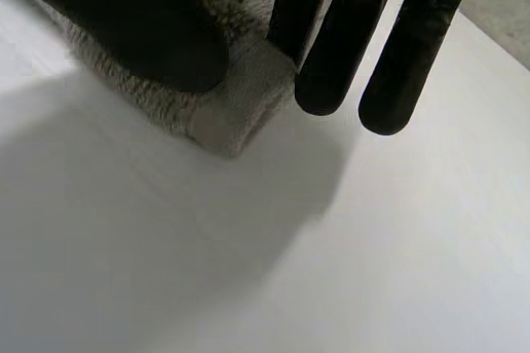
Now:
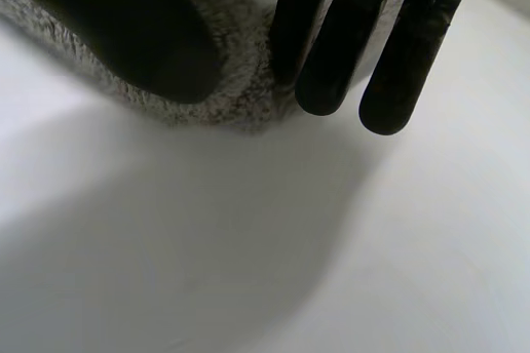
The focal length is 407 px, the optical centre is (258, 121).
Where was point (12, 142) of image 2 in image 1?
out of view
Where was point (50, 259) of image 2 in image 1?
out of view
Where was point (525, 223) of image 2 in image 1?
[341, 119]
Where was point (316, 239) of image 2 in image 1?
[118, 127]
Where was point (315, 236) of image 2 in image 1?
[118, 125]
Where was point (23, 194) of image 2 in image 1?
out of view
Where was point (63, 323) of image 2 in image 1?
out of view
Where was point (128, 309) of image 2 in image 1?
out of view
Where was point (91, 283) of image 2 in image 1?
out of view
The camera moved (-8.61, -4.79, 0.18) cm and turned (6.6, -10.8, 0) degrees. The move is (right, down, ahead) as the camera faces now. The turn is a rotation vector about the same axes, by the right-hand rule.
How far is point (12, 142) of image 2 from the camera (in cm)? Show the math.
Match in image 1: out of view, so can't triangulate
Estimated depth ≈ 27.1 cm
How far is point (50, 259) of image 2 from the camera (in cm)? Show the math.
Match in image 1: out of view, so can't triangulate
Estimated depth ≈ 24.1 cm
